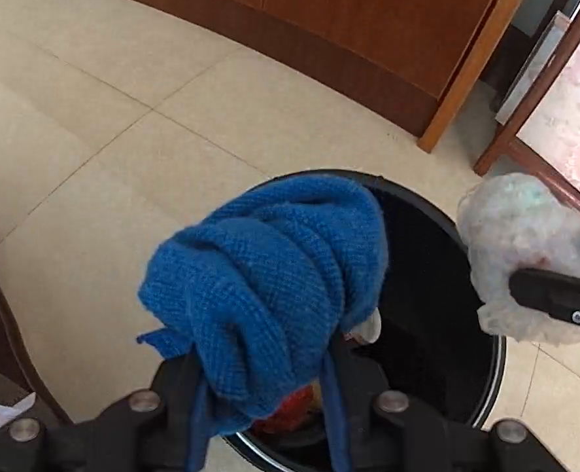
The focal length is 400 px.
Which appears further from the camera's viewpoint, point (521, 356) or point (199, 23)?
point (199, 23)

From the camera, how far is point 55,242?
484mm

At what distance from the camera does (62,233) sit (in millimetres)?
493

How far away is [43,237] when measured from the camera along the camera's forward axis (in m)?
0.483

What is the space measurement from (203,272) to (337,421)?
0.153ft

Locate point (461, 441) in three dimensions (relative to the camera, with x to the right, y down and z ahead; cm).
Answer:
(3.7, 4.3, 7.1)

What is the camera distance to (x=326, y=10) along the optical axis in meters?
0.626

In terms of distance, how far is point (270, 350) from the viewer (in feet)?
0.294

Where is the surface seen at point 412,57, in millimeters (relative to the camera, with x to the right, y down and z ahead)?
(214, -301, 614)

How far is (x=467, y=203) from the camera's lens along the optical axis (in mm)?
173

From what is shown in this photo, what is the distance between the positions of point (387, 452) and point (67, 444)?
0.065 m

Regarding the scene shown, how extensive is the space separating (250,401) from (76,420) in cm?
40.6

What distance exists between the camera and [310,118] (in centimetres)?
70.7

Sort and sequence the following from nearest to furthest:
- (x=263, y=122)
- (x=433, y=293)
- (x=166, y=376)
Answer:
(x=166, y=376) → (x=433, y=293) → (x=263, y=122)

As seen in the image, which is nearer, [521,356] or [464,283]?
[464,283]

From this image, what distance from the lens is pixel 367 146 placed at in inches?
27.51

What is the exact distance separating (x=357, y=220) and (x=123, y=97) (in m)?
0.664
